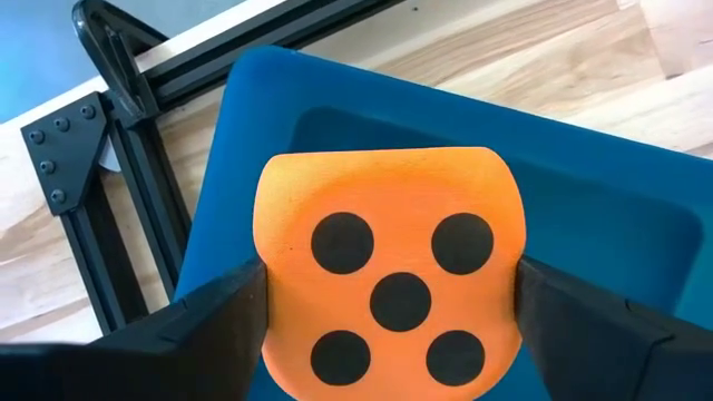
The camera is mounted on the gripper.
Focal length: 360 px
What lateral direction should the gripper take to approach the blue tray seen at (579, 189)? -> right
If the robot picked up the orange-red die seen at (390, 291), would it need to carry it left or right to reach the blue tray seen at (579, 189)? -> right
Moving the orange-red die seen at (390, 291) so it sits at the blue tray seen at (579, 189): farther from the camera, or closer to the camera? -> farther
